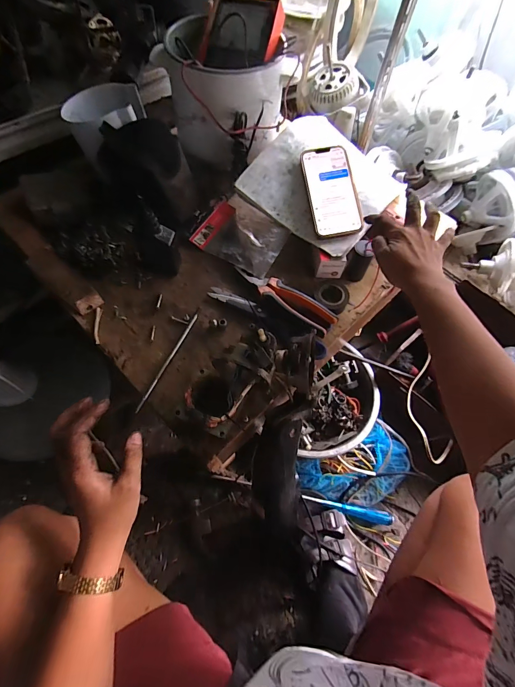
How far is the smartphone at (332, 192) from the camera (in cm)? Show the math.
Edge pixels: (322, 147), (341, 237)
Physical span parallel to the image plane ~ 15.3 cm
Apparent span = sqrt((341 - 322)**2 + (237 - 147)**2) = 92 px
Focal length ~ 330 px
Depth = focal length * physical span / apparent span = 330 * 15.3 / 92 = 54.9 cm
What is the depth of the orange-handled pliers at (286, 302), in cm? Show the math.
Edge pixels: (236, 269), (330, 328)
Physical span parallel to the image plane ~ 18.0 cm
Apparent span = sqrt((330 - 236)**2 + (328 - 269)**2) = 111 px
Depth = focal length * physical span / apparent span = 330 * 18.0 / 111 = 53.5 cm
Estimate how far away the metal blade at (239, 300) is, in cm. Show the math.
Edge pixels: (208, 292), (264, 315)
Physical span parallel to the image plane ~ 9.8 cm
Apparent span = sqrt((264 - 208)**2 + (315 - 292)**2) = 61 px
Depth = focal length * physical span / apparent span = 330 * 9.8 / 61 = 53.0 cm
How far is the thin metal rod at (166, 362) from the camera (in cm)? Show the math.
Edge pixels: (198, 312), (135, 414)
Physical span parallel to the image plane ~ 17.5 cm
Apparent span = sqrt((198 - 135)**2 + (414 - 312)**2) = 120 px
Depth = focal length * physical span / apparent span = 330 * 17.5 / 120 = 48.1 cm
